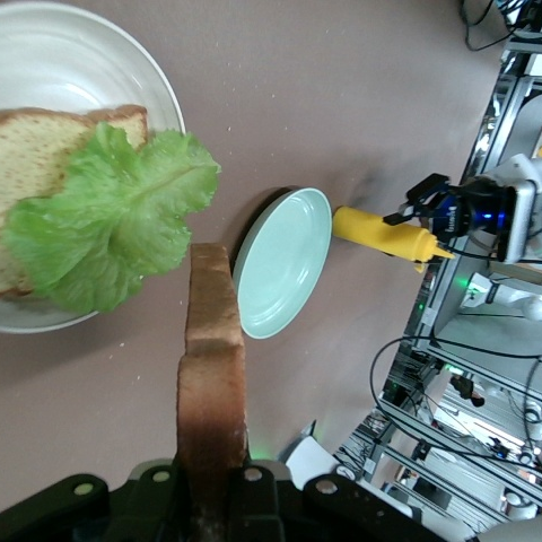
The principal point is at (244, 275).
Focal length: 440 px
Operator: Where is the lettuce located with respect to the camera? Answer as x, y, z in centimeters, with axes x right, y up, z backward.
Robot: -10.5, 2.2, -29.0
